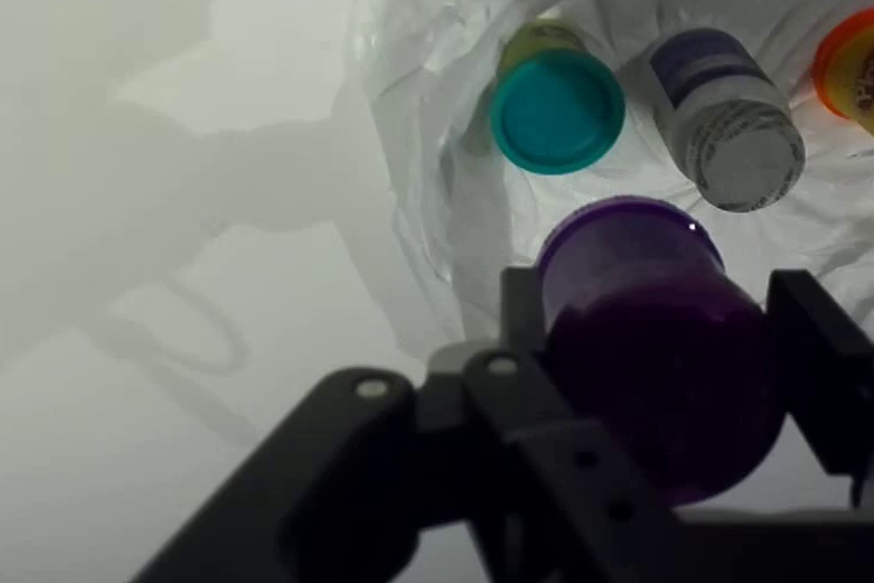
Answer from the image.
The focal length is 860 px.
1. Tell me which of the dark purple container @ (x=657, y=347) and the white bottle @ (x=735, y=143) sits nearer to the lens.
dark purple container
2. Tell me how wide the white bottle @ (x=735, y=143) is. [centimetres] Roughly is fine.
4
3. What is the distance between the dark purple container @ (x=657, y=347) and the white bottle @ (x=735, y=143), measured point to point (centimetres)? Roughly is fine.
17
